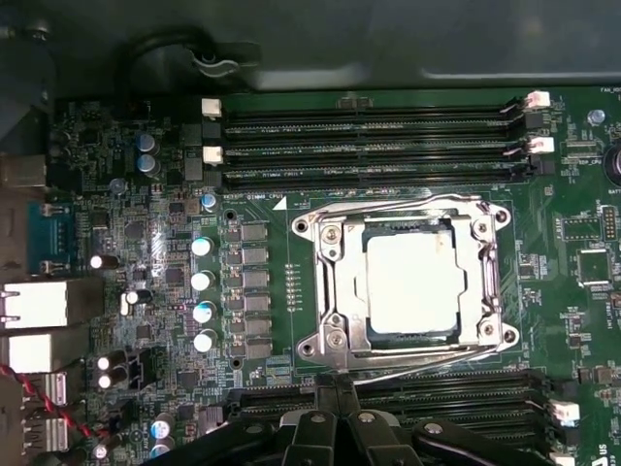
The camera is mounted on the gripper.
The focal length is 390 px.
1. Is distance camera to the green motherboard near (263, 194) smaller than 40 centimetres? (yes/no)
Yes
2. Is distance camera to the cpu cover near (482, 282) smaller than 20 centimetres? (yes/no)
Yes
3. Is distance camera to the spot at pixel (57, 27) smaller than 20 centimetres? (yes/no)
Yes
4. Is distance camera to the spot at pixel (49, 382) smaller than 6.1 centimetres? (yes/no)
No
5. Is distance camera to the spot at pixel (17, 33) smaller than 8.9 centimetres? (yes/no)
No
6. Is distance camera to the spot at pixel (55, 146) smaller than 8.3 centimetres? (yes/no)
No
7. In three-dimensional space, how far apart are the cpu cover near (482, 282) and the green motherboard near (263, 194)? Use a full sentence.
Measured in 3D, the distance from the cpu cover near (482, 282) to the green motherboard near (263, 194) is 10.7 centimetres.
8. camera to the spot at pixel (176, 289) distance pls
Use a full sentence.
In this image, the depth of the spot at pixel (176, 289) is roughly 17.2 centimetres.
